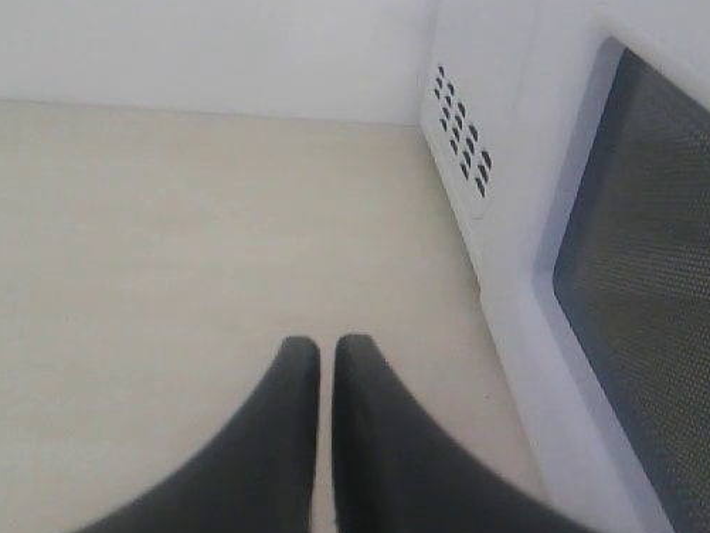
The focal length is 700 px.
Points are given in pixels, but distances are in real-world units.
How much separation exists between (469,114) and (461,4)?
9.2 cm

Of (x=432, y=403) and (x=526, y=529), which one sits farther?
(x=432, y=403)

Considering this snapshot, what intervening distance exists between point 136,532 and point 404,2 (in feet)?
1.884

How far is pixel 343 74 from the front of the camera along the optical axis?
0.616 m

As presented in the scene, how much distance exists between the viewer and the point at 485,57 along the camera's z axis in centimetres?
45.0

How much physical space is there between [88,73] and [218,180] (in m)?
0.170

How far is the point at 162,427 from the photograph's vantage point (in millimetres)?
343

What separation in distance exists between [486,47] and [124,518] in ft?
1.416

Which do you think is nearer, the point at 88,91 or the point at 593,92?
the point at 593,92

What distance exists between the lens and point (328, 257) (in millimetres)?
476

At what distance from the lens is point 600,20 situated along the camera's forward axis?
303 millimetres

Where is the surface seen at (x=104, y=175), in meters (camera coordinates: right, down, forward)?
(-0.195, -0.071, 0.536)

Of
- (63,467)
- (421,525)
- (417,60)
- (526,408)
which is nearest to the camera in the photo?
(421,525)

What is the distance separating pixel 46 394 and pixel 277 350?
0.393 ft

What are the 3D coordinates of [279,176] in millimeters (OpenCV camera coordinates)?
(-61, -74, 564)

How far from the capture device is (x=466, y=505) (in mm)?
68

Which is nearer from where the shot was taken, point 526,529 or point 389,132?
point 526,529

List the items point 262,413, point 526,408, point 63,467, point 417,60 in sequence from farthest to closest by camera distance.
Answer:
point 417,60 > point 526,408 > point 63,467 > point 262,413

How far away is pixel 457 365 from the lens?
40.5 centimetres

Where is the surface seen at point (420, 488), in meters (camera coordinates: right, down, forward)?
(0.006, 0.022, 0.071)

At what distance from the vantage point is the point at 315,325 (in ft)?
1.370

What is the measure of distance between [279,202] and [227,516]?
0.475 m

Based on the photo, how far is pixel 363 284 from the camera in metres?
0.457
